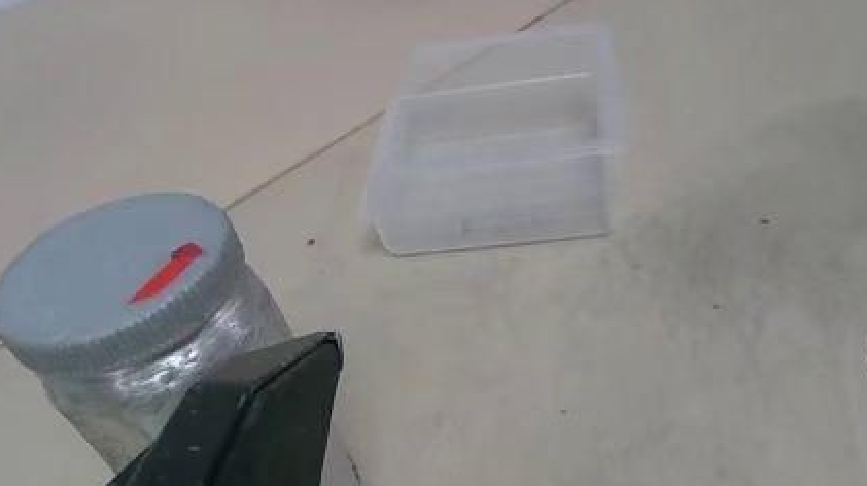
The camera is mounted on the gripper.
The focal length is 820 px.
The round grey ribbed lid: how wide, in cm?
4.6

